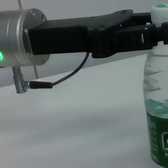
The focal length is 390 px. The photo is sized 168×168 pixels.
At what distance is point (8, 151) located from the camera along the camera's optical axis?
0.51 m

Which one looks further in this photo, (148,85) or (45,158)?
(45,158)

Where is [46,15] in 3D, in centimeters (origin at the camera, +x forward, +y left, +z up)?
(76.2, 7.0, 13.0)

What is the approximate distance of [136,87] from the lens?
0.64 meters

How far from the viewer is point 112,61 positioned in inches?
30.36

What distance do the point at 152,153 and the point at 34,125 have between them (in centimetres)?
23.0

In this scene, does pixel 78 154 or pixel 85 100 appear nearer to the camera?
pixel 78 154

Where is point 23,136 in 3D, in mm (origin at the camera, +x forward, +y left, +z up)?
(545, 81, -70)

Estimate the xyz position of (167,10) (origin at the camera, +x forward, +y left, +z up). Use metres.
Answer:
(0.328, -0.070, 0.062)

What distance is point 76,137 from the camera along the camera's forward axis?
51.7 centimetres

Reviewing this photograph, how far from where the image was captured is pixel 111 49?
0.35 metres

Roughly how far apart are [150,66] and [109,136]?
0.17 metres

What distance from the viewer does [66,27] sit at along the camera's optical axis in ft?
1.19

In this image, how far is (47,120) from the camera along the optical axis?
1.890 feet

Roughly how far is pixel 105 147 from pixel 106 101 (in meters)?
0.14

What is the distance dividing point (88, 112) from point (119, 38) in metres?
0.25

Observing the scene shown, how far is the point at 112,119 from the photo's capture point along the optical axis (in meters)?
0.55

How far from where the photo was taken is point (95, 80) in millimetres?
695

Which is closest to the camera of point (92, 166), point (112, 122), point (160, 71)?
point (160, 71)

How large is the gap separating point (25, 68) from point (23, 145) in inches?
11.53

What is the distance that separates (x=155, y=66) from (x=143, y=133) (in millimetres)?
171

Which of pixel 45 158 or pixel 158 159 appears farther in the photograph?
pixel 45 158

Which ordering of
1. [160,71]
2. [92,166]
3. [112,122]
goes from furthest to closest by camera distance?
[112,122]
[92,166]
[160,71]
